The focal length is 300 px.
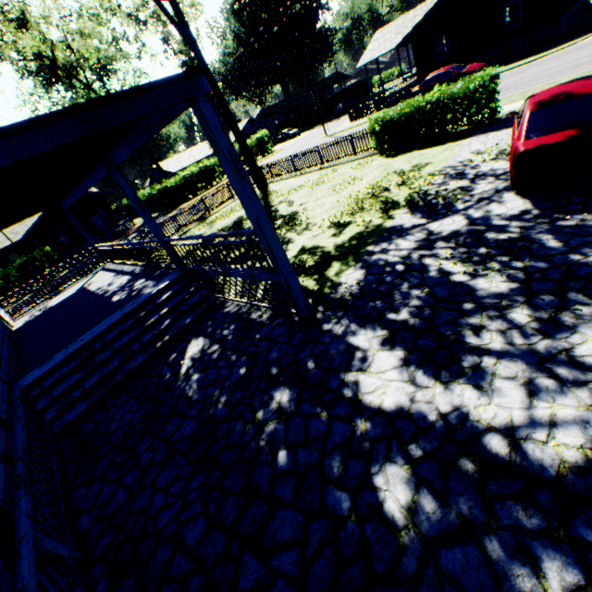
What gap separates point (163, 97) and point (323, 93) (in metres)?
81.5

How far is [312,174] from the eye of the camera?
18.6 m

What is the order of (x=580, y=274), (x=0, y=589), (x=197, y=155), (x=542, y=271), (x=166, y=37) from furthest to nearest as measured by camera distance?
(x=197, y=155)
(x=166, y=37)
(x=542, y=271)
(x=580, y=274)
(x=0, y=589)

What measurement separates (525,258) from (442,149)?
28.9ft

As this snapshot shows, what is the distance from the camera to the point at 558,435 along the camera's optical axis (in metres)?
2.91

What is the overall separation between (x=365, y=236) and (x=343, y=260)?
1.21m

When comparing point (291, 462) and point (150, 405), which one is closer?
point (291, 462)

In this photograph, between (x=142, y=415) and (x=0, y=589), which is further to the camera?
(x=142, y=415)

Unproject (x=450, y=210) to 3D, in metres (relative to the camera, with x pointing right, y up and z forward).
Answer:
(3.90, 2.16, 7.49)

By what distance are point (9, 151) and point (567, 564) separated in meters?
6.01

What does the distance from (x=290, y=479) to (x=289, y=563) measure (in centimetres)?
80

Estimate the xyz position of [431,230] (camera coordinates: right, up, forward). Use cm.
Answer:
(324, 156, 707)

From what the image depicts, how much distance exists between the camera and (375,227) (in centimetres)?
853

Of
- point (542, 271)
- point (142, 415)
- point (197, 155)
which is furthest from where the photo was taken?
point (197, 155)

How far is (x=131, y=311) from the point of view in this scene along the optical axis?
27.9 ft

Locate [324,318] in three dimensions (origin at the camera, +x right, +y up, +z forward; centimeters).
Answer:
(57, -46, 599)

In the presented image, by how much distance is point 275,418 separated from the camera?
447cm

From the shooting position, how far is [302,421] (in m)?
4.23

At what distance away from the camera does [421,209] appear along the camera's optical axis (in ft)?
27.0

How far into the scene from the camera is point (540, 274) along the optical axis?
4637 millimetres

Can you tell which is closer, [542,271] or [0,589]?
[0,589]

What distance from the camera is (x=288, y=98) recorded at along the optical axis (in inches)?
2724

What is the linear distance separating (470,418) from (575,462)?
88 cm
